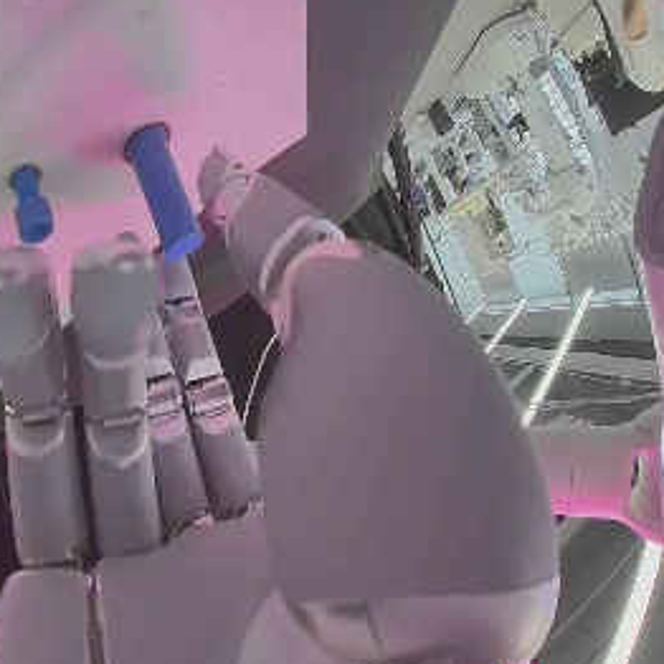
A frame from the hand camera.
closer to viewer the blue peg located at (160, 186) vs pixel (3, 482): the blue peg located at (160, 186)
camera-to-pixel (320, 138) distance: 9.9 in
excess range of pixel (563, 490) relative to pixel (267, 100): 7.2 in
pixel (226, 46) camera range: 4.4 in
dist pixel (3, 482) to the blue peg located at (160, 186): 32.8 in
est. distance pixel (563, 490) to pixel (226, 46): 18.1 in
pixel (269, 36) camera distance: 4.8 in
